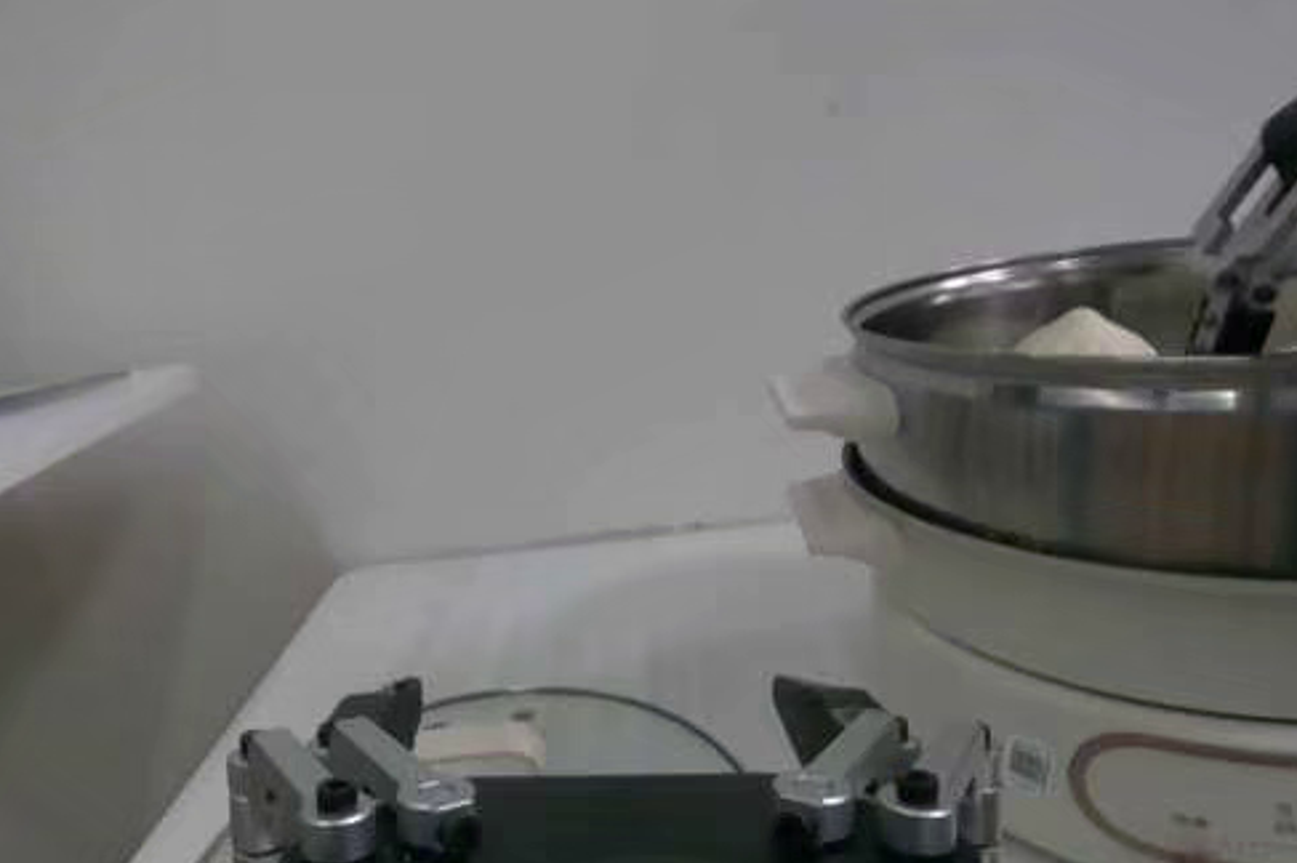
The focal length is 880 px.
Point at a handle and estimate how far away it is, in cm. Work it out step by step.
Position in the image: (832, 398)
Opposite edges: (773, 399), (896, 399)
Size in the image = 896 − 773 = 123 px
Physical size ≈ 5.5 cm
Distance from the camera = focal length × physical size ÷ size in the image = 880 × 5.5 ÷ 123 = 39.3 cm
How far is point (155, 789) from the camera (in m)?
0.89
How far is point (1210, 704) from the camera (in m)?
0.30
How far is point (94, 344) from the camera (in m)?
0.74
